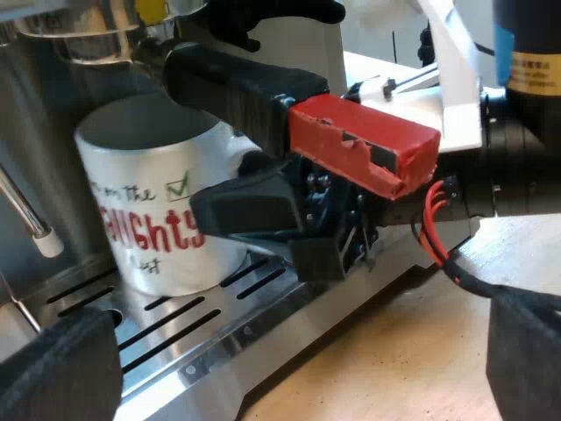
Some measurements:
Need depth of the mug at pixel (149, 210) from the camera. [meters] 0.27 m
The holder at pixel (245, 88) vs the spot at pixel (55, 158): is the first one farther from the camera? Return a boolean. false
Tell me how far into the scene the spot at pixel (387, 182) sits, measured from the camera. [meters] 0.15 m
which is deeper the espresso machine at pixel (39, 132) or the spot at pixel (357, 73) the spot at pixel (357, 73)
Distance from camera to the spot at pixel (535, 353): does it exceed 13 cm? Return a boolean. false
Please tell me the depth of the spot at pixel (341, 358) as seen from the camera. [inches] 13 in
